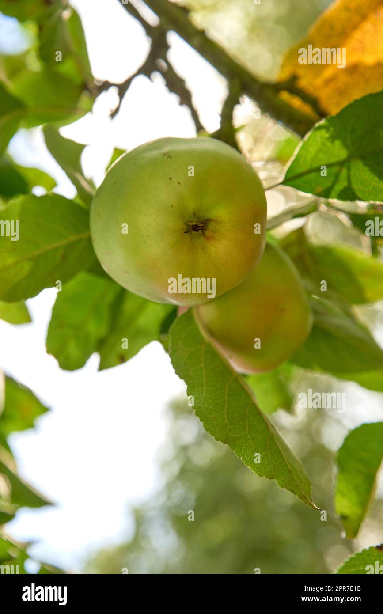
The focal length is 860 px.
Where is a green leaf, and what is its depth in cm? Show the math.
Location: (233, 409)
Edges: (172, 326), (310, 506)
Span in pixels = √((310 - 172)² + (506 - 326)²) = 227 px
Physical span ≈ 9.5 cm
Distance from the camera = focal length · physical span / span in pixels = 860 · 9.5 / 227 = 36.0 cm
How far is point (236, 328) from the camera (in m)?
0.400
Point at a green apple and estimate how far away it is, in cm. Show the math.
Location: (180, 220)
Edges: (92, 240), (264, 199)
Span in pixels = √((264 - 92)² + (240 - 199)²) = 177 px
Physical span ≈ 6.7 cm
Distance from the camera = focal length · physical span / span in pixels = 860 · 6.7 / 177 = 32.6 cm
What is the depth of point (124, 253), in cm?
32.9
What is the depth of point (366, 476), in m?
0.454
